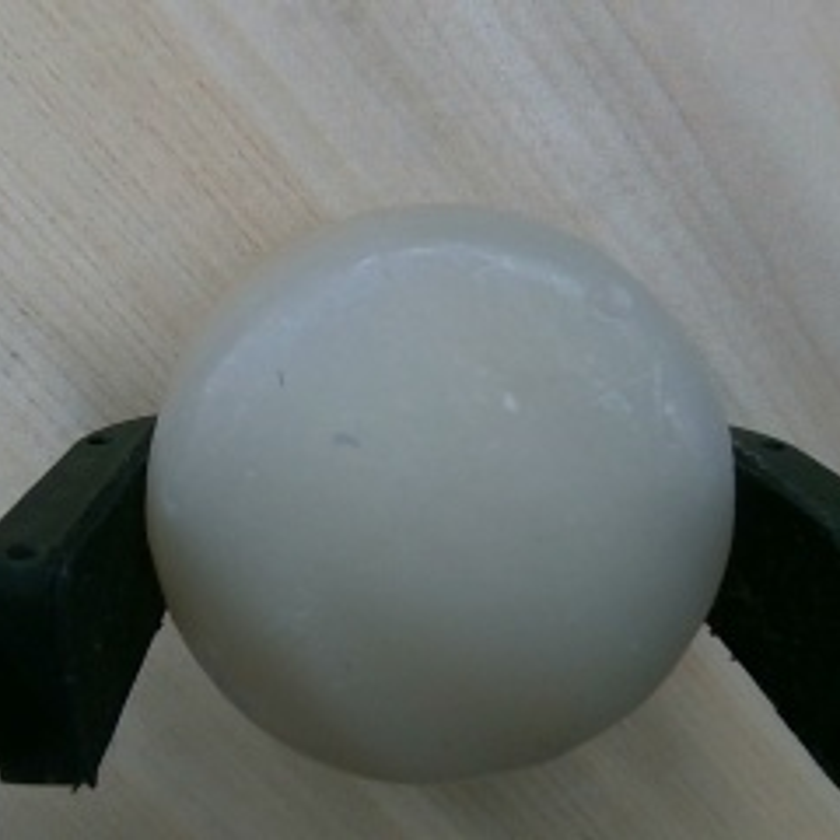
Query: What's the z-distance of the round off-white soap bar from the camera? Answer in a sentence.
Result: The round off-white soap bar lies at roughly 73 millimeters from the camera.
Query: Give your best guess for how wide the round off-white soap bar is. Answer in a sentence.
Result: Side to side, the width of the round off-white soap bar is about 61 millimeters.
